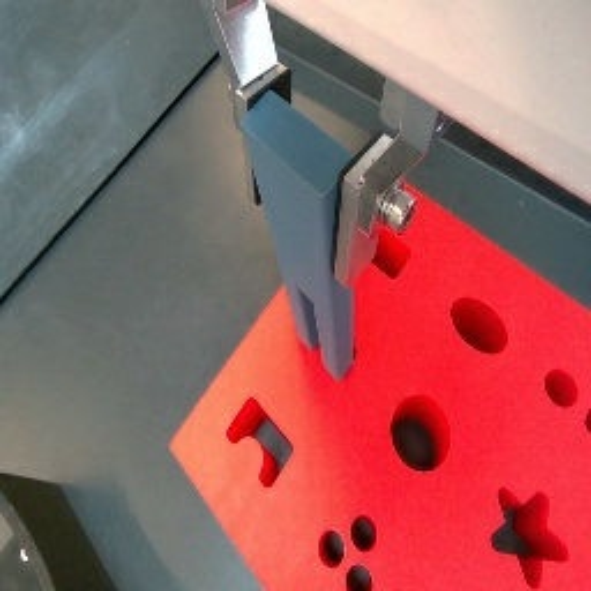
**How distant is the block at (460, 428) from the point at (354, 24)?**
0.194 m

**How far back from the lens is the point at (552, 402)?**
0.214 m

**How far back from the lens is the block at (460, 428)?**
0.217 m

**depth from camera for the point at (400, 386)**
0.231 m

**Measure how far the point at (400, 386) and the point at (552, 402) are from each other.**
0.088 m

